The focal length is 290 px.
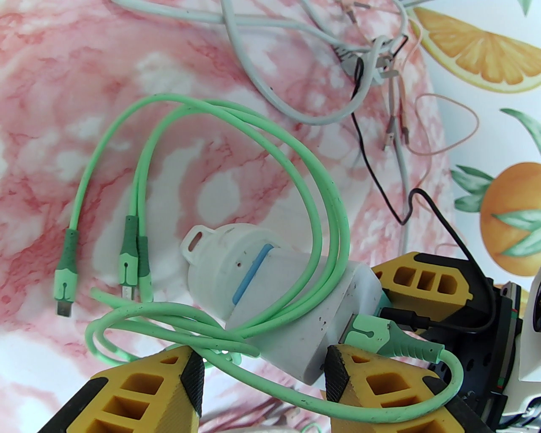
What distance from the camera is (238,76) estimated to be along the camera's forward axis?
0.515 feet

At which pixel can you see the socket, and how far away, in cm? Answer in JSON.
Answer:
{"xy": [299, 344], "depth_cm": 9.1}

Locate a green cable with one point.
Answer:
(333, 206)

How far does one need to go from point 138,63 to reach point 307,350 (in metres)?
0.15

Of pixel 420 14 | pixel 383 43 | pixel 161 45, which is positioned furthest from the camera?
pixel 420 14

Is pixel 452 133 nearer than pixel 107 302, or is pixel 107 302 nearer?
pixel 107 302

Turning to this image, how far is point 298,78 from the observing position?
188mm

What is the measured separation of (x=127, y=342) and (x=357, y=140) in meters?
0.23

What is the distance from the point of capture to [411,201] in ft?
1.03

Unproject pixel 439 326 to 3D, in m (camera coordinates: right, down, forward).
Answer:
(0.081, 0.050, 0.104)

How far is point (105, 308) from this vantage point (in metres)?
0.11

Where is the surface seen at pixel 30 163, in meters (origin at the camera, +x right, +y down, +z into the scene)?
(-0.102, -0.024, 0.090)

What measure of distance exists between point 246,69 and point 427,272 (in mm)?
150

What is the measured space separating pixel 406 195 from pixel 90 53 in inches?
12.93

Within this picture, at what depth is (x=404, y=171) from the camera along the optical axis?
0.975 feet

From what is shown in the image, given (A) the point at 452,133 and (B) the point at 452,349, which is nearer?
(B) the point at 452,349

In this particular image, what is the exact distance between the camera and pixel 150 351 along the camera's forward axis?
0.13 metres

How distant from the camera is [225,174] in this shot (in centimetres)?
15.4

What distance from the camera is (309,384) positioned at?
0.284 ft
